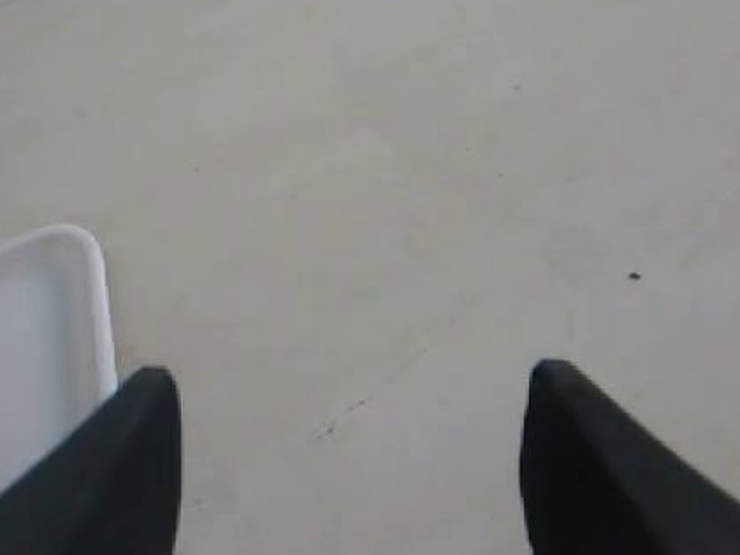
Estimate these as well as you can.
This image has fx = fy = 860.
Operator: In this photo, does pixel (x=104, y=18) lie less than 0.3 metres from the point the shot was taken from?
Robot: no
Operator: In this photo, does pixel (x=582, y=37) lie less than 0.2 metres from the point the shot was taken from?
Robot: no
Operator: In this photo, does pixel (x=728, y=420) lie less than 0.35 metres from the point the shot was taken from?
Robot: yes
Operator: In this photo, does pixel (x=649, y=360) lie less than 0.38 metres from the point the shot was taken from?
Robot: yes
